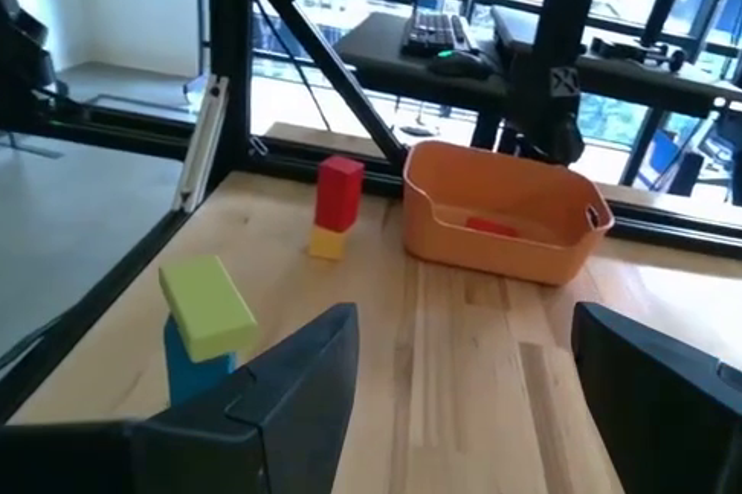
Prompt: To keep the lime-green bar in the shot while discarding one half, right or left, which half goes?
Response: Right

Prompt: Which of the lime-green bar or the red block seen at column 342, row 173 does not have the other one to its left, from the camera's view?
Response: The lime-green bar

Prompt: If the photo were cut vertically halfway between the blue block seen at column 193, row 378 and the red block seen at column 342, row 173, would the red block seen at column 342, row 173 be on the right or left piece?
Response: Right

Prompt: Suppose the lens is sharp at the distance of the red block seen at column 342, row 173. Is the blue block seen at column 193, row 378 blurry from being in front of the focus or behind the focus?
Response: In front of the focus

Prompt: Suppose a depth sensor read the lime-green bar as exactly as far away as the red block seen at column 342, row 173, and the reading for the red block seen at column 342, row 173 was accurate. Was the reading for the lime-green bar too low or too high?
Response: Too high

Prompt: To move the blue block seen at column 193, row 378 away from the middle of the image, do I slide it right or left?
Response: Left

